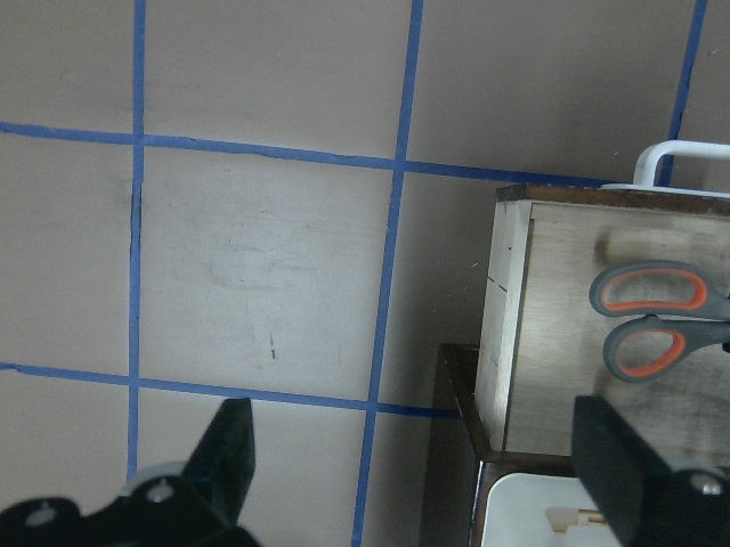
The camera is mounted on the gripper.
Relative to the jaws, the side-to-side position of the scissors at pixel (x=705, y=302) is 21 cm to the right.
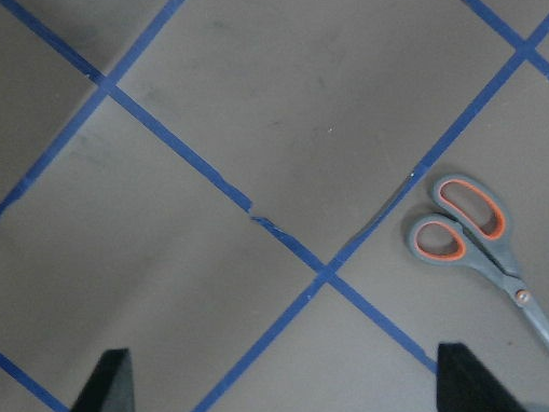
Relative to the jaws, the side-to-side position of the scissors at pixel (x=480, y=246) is 18 cm to the right.
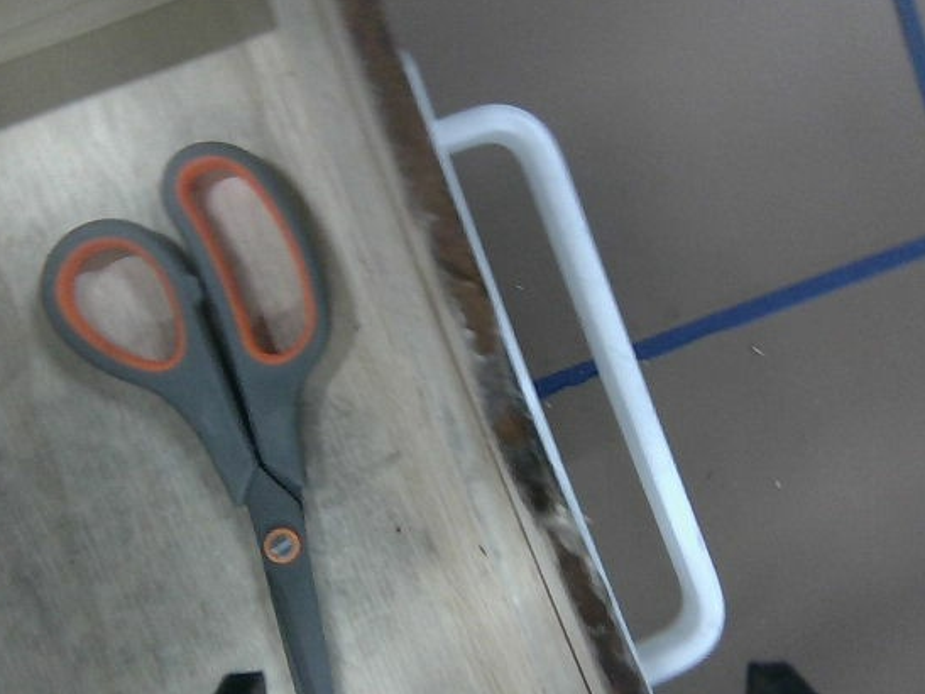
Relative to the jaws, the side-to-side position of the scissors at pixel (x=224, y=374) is 8 cm to the left.
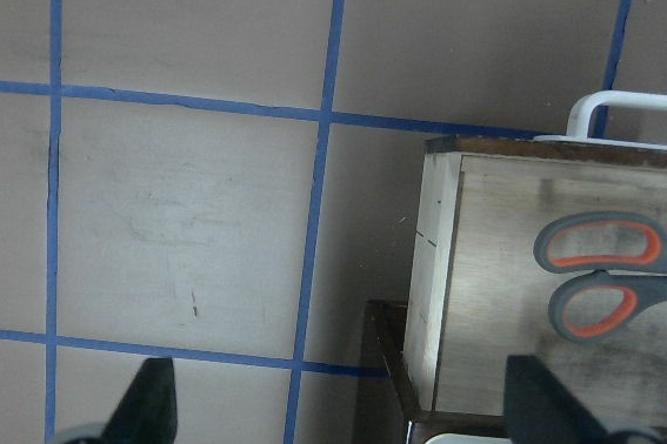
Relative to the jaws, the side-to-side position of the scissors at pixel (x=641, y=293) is 22 cm to the right.
